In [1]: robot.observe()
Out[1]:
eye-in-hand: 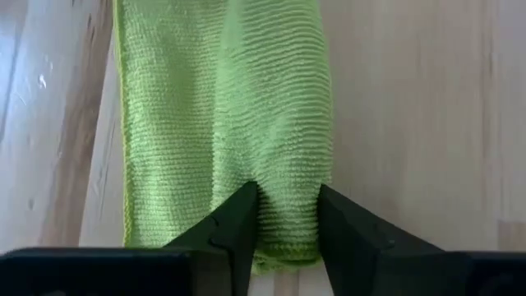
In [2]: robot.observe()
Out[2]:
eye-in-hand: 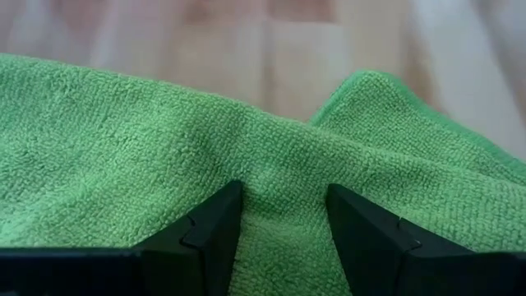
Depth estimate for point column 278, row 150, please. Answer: That's 10.1 centimetres.
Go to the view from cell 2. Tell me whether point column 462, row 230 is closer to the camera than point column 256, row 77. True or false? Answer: True
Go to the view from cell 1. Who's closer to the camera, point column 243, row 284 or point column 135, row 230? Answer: Closer: point column 243, row 284
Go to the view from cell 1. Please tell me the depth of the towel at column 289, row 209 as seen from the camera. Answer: Somewhere near 9.5 centimetres.
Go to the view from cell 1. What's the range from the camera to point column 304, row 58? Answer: The camera is 10.1 centimetres from point column 304, row 58.
